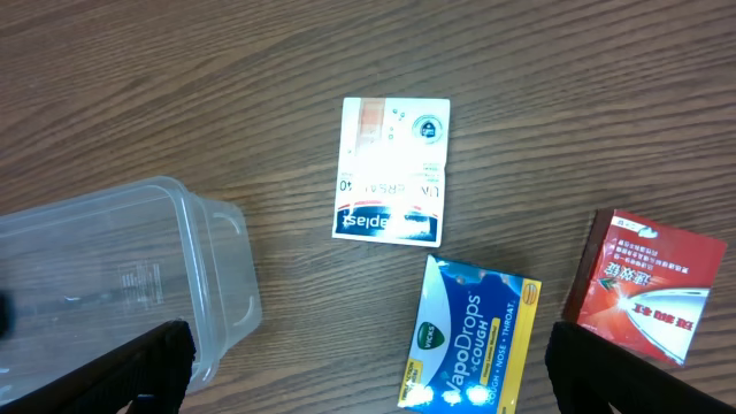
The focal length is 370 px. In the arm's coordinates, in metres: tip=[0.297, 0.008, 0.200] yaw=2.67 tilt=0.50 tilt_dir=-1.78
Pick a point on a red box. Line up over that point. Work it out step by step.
Red box: at (648, 269)
Spot straight below the gripper: (401, 261)
Gap right in the picture: about 0.166 m
Gap up in the picture: about 0.000 m
Picture right, in the arm's axes = (cos(yaw), sin(yaw)) = (cos(2.67), sin(2.67)) = (-0.891, 0.454)
Picture up, in the arm's axes = (-sin(yaw), cos(yaw)) = (-0.454, -0.891)
Move = gap right * picture right + gap up * picture up = 0.166 * (-0.891, 0.454) + 0.000 * (-0.454, -0.891) = (-0.148, 0.075) m
Goal = tip + move = (0.297, 0.008) + (-0.148, 0.075) = (0.149, 0.083) m
Length of the move = sqrt((-0.148)^2 + 0.075^2) = 0.166 m
Lined up already (within 0.02 m)? 0.166 >= 0.02, so no
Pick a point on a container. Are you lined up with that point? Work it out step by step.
Container: at (127, 258)
Spot straight below the gripper: (401, 261)
Gap right in the picture: about -0.255 m
Gap up in the picture: about -0.004 m
Picture right, in the arm's axes = (cos(yaw), sin(yaw)) = (cos(2.67), sin(2.67)) = (-0.891, 0.454)
Picture up, in the arm's axes = (-sin(yaw), cos(yaw)) = (-0.454, -0.891)
Move = gap right * picture right + gap up * picture up = -0.255 * (-0.891, 0.454) + (-0.004) * (-0.454, -0.891) = (0.229, -0.112) m
Goal = tip + move = (0.297, 0.008) + (0.229, -0.112) = (0.526, -0.104) m
Length of the move = sqrt(0.229^2 + (-0.112)^2) = 0.255 m
Lined up (within 0.02 m)? 0.255 >= 0.02, so no
